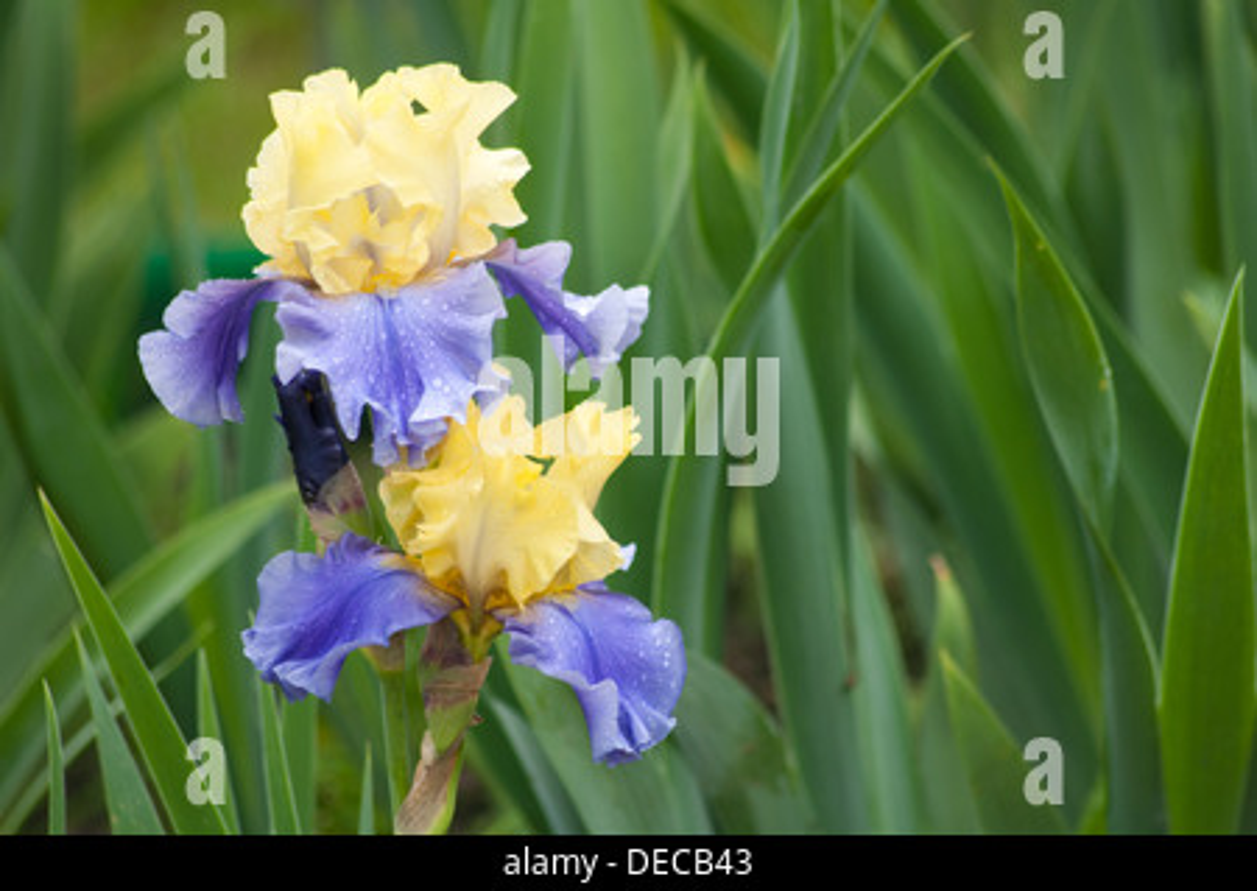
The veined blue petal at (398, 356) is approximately 5.8 cm in width.
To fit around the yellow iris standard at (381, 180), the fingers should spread 7.8 cm.
